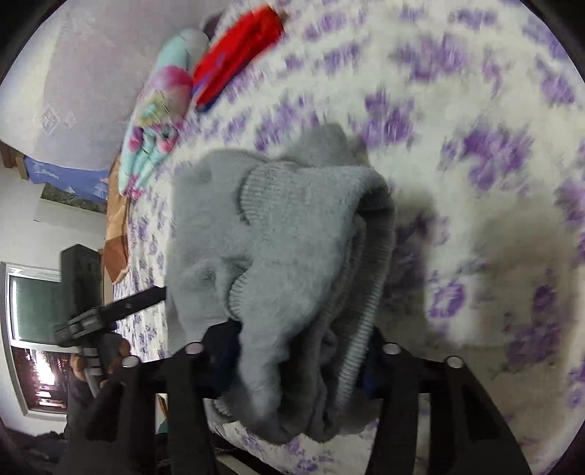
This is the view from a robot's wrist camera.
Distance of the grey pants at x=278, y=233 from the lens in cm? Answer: 9
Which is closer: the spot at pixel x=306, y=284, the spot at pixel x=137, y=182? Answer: spot at pixel x=306, y=284
